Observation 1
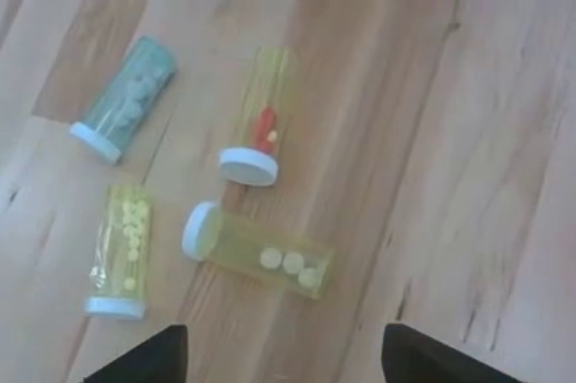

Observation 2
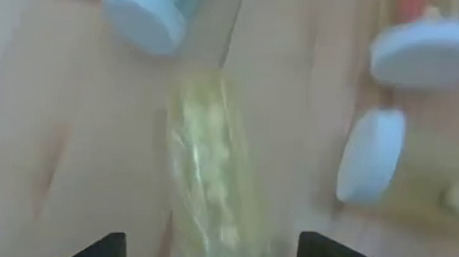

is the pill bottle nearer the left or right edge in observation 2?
Right
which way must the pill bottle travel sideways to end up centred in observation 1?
Right
